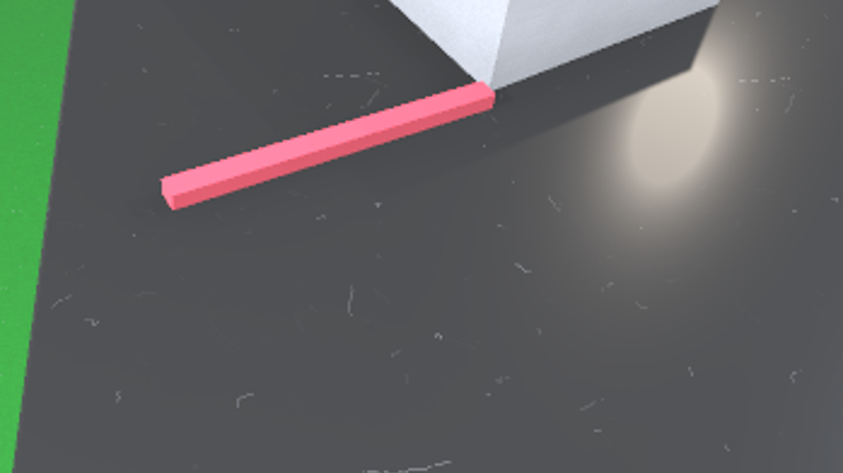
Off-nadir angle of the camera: 43°
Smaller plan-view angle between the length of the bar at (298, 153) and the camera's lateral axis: 32°
